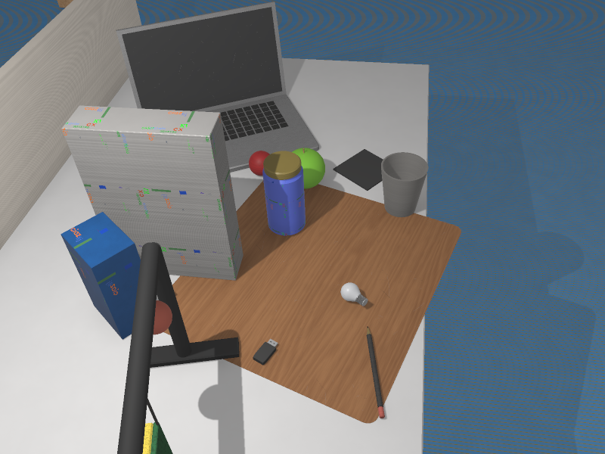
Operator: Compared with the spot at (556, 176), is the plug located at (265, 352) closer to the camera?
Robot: Yep.
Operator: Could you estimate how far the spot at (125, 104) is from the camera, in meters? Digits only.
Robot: 1.365
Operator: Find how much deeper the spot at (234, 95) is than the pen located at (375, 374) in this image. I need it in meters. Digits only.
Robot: 0.503
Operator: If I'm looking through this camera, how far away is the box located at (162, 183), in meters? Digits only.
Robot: 0.824
